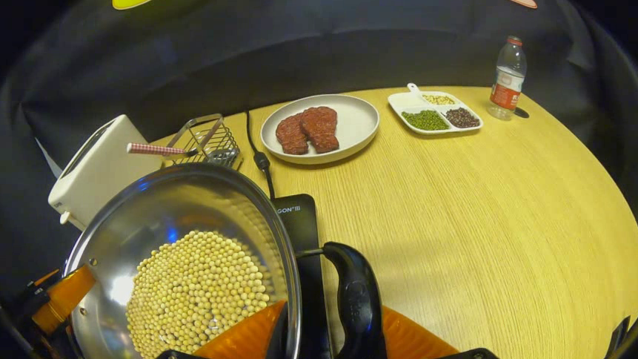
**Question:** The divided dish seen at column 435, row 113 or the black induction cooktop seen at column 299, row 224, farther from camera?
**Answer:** the divided dish

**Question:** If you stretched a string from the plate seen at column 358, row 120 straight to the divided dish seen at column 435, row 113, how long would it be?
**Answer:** 15 centimeters

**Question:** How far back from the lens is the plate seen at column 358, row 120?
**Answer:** 42 centimeters

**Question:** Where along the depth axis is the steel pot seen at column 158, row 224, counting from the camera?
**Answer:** 21 centimeters

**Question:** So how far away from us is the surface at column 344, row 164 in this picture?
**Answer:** 36 centimeters

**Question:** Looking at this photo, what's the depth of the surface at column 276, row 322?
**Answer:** 10 centimeters

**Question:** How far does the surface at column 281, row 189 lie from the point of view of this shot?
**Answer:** 34 centimeters

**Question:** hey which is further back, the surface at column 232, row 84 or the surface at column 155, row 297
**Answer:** the surface at column 232, row 84

